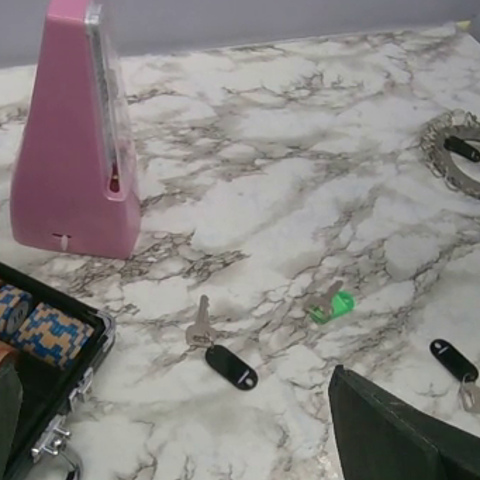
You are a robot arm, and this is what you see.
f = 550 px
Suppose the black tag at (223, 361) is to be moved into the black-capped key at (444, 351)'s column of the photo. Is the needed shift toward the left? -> no
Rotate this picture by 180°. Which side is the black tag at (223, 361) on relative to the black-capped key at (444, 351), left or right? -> right
